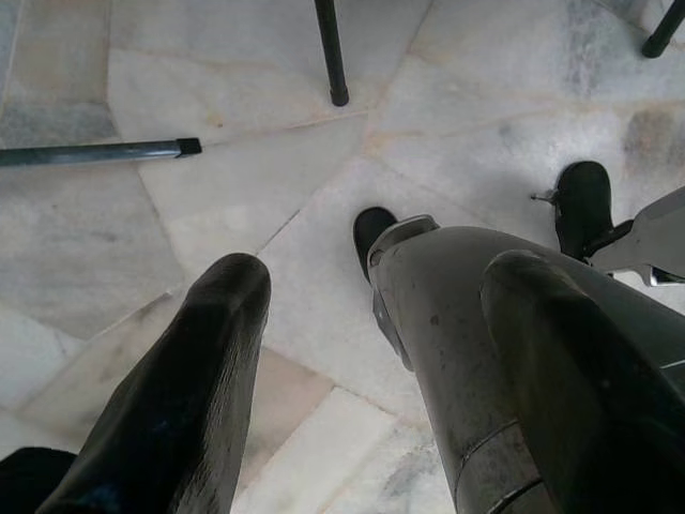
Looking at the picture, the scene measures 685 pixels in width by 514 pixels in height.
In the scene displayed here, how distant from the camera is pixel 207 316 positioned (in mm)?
69

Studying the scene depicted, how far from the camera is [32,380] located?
0.623 metres

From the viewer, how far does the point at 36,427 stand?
630 millimetres

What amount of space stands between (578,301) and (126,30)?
0.654m

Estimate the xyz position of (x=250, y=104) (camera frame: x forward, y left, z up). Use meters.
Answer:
(0.569, 0.123, 0.206)

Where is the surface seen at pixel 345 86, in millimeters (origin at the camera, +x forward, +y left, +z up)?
(536, -3, 216)

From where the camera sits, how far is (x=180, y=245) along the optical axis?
59.7cm

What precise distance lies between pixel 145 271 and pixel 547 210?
568mm

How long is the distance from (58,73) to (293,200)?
35.3 cm

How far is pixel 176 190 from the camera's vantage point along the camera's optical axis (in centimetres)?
58.7

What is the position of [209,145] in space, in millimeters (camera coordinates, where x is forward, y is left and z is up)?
(578, 182, 154)

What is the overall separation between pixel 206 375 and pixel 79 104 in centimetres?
64.4

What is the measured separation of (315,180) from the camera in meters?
0.582

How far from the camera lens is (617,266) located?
0.487 m

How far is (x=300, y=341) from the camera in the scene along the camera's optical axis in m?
0.612

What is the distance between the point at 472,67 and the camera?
0.560m

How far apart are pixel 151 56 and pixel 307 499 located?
0.675 metres

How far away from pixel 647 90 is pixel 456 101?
0.253m
